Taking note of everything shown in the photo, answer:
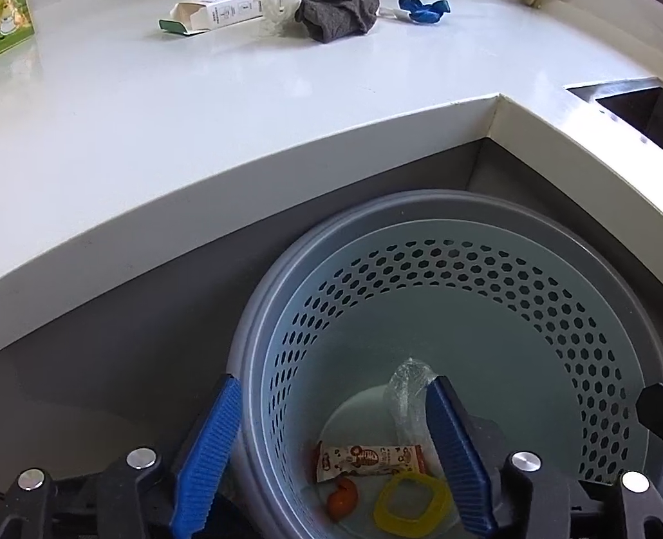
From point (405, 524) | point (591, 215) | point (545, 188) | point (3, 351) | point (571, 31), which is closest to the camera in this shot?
point (3, 351)

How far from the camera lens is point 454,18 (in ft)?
1.257

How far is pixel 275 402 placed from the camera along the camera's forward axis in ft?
0.719

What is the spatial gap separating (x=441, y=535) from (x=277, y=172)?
1.230 ft

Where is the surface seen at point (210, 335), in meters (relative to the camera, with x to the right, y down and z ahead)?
(-0.075, 0.040, 0.233)

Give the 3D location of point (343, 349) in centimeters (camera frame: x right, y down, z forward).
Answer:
(1.0, 6.8, 33.0)

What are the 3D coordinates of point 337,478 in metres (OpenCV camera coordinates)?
(0.006, 0.213, 0.363)

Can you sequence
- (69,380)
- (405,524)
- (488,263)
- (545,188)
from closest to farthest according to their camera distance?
(69,380)
(545,188)
(488,263)
(405,524)

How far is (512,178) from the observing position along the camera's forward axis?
0.280m

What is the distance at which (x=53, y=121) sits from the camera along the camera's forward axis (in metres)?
0.194

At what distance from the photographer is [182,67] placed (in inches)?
9.27

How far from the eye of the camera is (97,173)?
0.157 m

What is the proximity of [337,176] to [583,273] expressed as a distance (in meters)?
0.185

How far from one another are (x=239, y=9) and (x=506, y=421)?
1.558ft

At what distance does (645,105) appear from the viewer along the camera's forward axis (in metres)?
0.392

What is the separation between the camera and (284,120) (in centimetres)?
18.7

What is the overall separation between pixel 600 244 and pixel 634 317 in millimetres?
56

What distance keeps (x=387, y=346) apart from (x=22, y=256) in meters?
0.311

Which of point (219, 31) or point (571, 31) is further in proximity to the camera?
point (571, 31)

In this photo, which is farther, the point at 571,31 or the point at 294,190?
the point at 571,31

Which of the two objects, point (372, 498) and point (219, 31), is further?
point (372, 498)

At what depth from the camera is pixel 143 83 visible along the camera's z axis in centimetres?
22.1

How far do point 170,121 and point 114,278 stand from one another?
0.088 metres
